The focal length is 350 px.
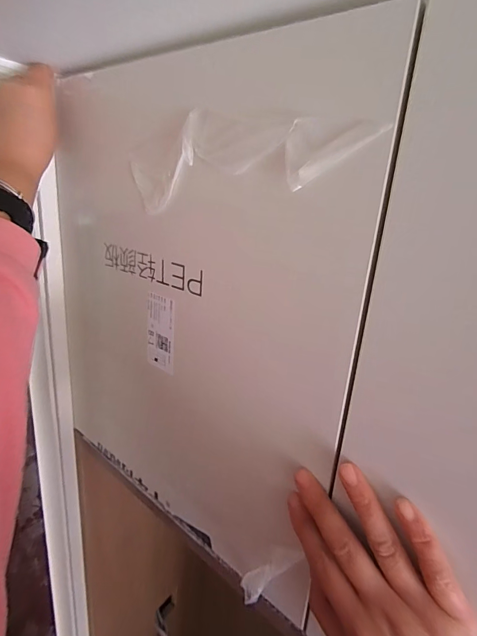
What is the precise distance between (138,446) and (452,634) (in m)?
0.33

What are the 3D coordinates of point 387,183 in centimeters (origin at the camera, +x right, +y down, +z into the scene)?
(8.3, -7.7, 19.0)

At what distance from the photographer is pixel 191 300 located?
0.31m

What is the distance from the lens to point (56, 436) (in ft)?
1.72

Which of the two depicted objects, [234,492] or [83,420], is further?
[83,420]

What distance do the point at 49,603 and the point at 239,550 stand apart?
0.48 meters

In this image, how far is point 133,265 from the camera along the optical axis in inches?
13.83

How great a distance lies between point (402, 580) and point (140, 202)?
0.34 meters

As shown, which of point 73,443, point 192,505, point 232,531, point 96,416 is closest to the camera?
point 232,531

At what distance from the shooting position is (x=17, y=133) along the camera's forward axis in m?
0.31

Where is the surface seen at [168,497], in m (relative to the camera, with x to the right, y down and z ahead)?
(-0.080, 0.202, 0.420)

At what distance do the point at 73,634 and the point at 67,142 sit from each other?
0.84 metres

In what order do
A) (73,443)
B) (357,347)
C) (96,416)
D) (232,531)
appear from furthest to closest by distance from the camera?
(73,443) → (96,416) → (232,531) → (357,347)

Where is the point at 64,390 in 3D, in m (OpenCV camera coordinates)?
(-0.249, 0.100, 0.508)

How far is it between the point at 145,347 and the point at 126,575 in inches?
25.11

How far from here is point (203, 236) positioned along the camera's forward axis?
0.28 metres

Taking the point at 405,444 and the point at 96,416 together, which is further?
the point at 96,416

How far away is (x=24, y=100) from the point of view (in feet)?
0.99

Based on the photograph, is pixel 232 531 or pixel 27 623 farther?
pixel 27 623

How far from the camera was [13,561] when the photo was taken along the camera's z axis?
54.4 centimetres

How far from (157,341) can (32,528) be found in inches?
16.31

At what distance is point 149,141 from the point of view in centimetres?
29.4

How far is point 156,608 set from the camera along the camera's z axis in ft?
2.90
